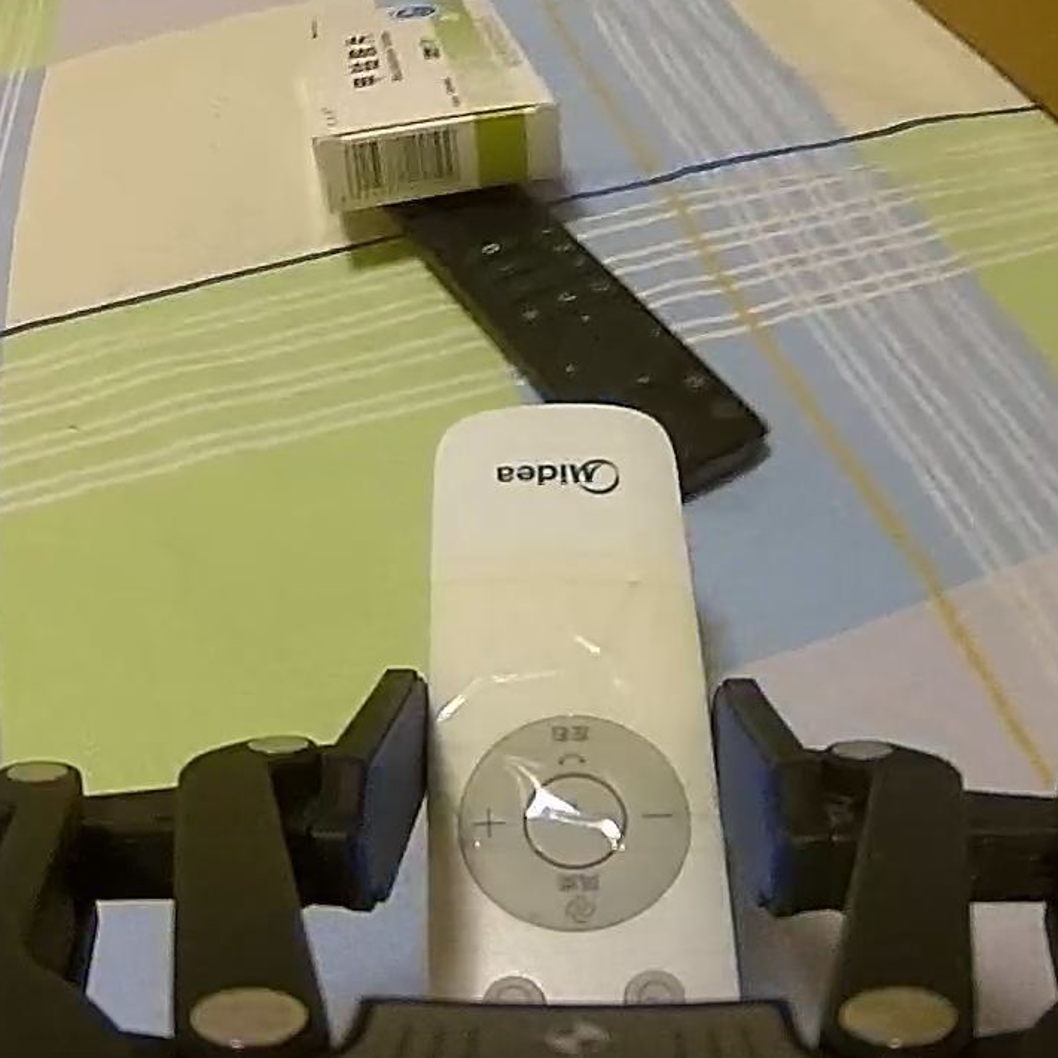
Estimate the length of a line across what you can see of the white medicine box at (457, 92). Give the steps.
True size ≈ 6.9 cm
Edge pixels: (314, 120), (540, 76)
Apparent size = √((540 − 314)² + (120 − 76)²) = 230 px
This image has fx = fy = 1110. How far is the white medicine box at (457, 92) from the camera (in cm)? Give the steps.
Depth = focal length × true size ÷ apparent size = 1110 × 6.9 ÷ 230 = 33.3 cm
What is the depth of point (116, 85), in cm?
40.4
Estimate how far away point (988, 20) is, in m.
0.40
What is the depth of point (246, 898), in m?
0.07
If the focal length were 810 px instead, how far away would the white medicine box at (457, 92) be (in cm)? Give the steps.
Depth = focal length × true size ÷ apparent size = 810 × 6.9 ÷ 230 = 24.3 cm
